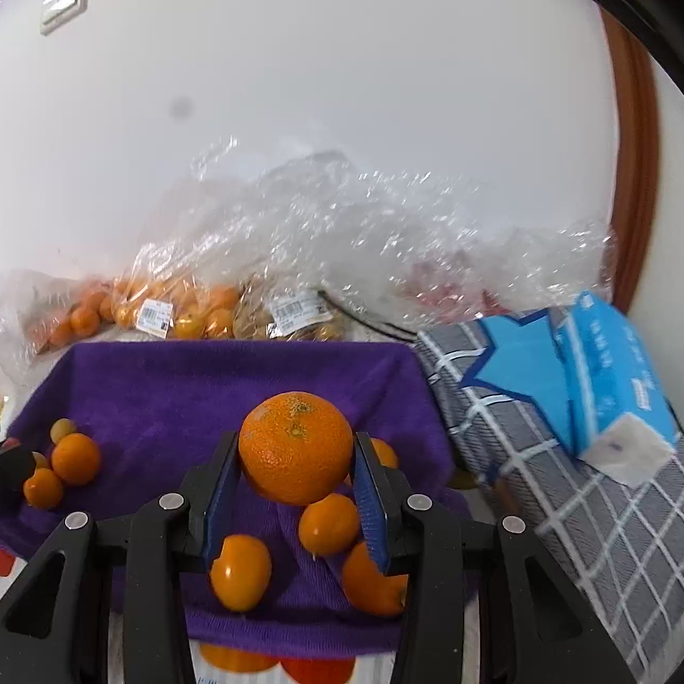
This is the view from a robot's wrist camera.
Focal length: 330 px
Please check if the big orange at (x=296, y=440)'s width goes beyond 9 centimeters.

No.

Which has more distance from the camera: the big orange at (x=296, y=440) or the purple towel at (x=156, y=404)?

The purple towel.

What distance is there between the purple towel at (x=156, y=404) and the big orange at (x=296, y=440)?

19.7 centimeters.

